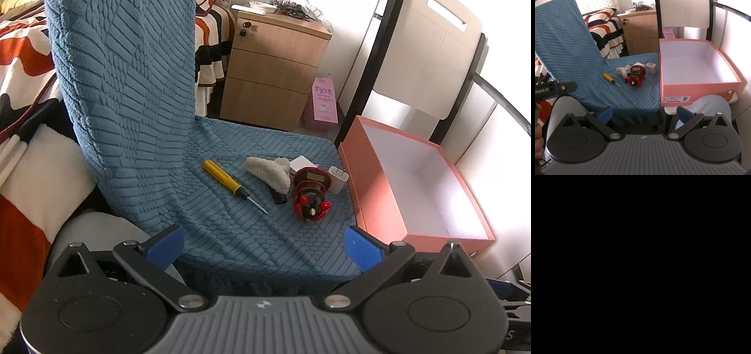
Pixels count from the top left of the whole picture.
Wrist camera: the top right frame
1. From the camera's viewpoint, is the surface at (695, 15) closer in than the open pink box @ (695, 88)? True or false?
False.
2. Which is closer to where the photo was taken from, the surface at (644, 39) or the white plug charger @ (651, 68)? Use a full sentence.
Between the surface at (644, 39) and the white plug charger @ (651, 68), the one closer to the camera is the white plug charger @ (651, 68).
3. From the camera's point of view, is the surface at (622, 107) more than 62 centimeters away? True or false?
False.
